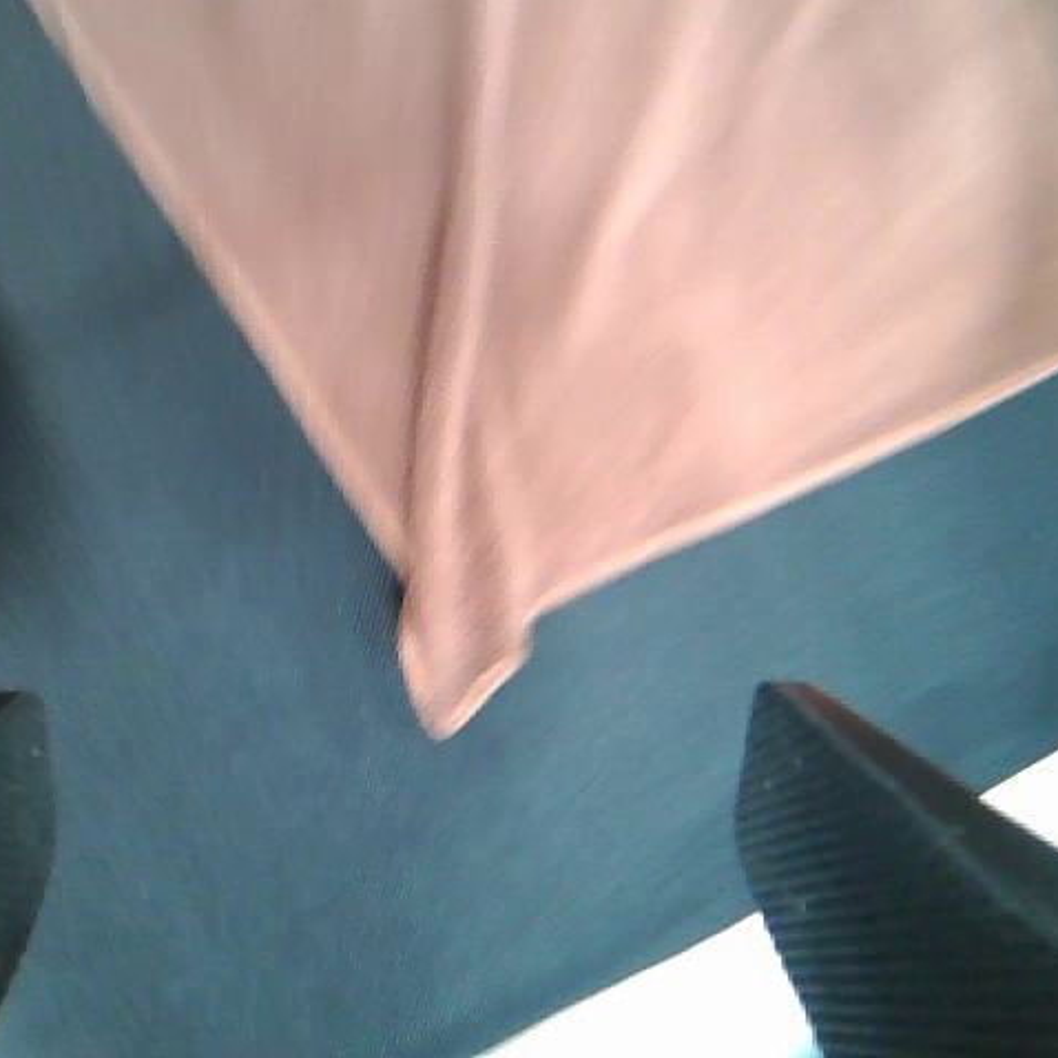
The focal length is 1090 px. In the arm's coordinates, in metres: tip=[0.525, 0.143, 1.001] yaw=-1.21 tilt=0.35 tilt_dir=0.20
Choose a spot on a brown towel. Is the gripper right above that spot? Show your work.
Brown towel: at (592, 273)
Going straight down, the gripper lands at: (331, 552)
Error right in the image ≈ 0.092 m
Error up in the image ≈ 0.103 m
Image right, in the arm's axes = (cos(yaw), sin(yaw)) = (cos(-1.21), sin(-1.21)) = (0.353, -0.936)
Image up, in the arm's axes = (-sin(yaw), cos(yaw)) = (0.936, 0.353)
Move = error right × image right + error up × image up = 0.092 × (0.353, -0.936) + 0.103 × (0.936, 0.353) = (0.129, -0.050) m
Target = tip + move = (0.525, 0.143) + (0.129, -0.050) = (0.654, 0.093) m
Length of the move = √(0.129² + (-0.050)²) = 0.138 m
Lined up (within 0.02 m)? 0.138 ≥ 0.02, so no
